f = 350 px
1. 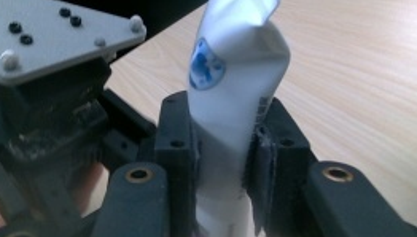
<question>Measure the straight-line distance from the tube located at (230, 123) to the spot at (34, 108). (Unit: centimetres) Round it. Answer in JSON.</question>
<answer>{"answer_cm": 10}</answer>
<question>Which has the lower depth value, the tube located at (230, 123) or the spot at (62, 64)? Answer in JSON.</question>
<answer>{"answer": "tube located at (230, 123)"}</answer>
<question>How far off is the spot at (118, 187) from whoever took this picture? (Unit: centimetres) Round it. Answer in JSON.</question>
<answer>{"answer_cm": 7}</answer>
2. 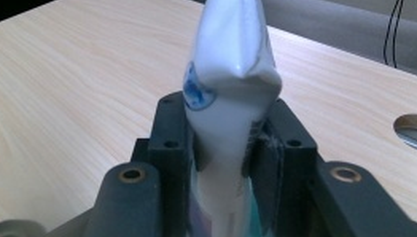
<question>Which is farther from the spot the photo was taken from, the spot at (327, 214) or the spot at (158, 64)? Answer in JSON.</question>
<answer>{"answer": "spot at (158, 64)"}</answer>
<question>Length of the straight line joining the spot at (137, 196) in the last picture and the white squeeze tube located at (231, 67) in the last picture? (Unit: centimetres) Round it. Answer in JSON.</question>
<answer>{"answer_cm": 3}</answer>
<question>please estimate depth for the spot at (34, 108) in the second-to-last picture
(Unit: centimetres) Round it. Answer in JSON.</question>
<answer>{"answer_cm": 14}</answer>
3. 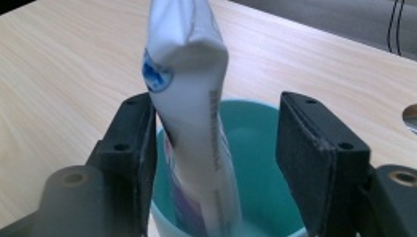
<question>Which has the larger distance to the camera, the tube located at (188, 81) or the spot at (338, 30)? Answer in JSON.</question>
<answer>{"answer": "spot at (338, 30)"}</answer>
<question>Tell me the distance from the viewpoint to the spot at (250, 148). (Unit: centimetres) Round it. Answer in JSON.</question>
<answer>{"answer_cm": 21}</answer>
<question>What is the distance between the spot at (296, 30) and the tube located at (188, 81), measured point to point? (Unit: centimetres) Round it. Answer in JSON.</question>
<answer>{"answer_cm": 40}</answer>
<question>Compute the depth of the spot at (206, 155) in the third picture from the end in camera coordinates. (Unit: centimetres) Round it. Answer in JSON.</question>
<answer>{"answer_cm": 9}</answer>
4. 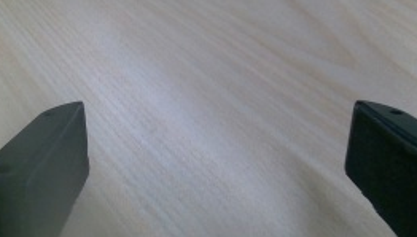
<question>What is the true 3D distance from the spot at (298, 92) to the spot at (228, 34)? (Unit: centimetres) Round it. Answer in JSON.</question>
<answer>{"answer_cm": 4}</answer>
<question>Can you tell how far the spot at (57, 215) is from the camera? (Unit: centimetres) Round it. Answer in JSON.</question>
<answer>{"answer_cm": 8}</answer>
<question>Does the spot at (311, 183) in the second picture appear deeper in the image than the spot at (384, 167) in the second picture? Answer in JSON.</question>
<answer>{"answer": false}</answer>
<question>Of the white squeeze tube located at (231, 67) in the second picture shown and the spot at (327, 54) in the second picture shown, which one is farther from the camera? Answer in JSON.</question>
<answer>{"answer": "spot at (327, 54) in the second picture shown"}</answer>
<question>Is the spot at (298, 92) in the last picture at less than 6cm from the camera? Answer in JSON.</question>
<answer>{"answer": false}</answer>
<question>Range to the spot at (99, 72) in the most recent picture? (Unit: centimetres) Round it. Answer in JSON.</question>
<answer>{"answer_cm": 14}</answer>
